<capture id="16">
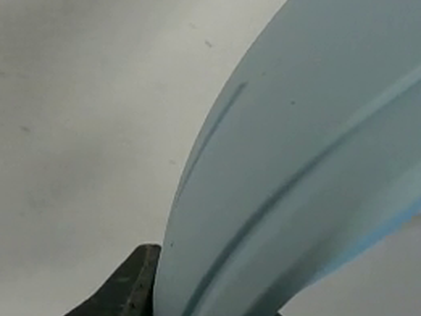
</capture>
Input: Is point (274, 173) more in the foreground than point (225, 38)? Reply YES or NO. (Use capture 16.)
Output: YES
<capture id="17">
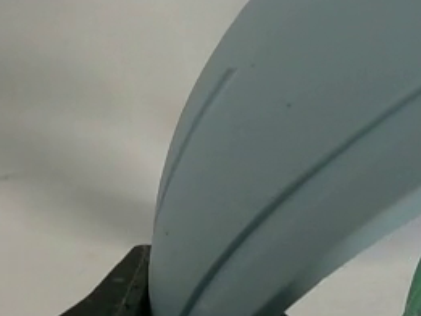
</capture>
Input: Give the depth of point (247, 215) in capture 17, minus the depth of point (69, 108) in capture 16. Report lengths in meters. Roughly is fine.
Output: -0.14 m
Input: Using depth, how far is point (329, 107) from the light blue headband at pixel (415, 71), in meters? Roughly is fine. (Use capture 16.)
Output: 0.01 m
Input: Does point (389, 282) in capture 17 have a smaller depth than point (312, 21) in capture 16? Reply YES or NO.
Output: NO
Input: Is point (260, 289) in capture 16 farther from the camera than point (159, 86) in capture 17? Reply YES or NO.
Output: NO
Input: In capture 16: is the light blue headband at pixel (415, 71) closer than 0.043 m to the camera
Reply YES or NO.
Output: NO
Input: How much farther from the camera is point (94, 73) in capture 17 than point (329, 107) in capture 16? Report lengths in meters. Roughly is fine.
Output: 0.13 m
